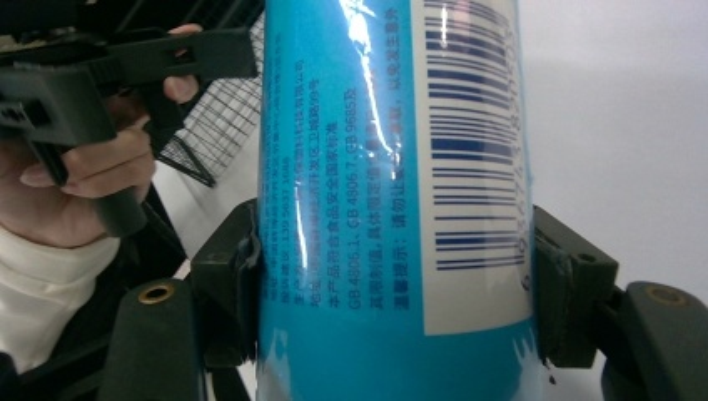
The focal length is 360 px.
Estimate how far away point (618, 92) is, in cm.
16.8
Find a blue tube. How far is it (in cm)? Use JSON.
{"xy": [396, 313], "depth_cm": 6.0}
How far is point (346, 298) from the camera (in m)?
0.06
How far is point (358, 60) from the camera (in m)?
0.06
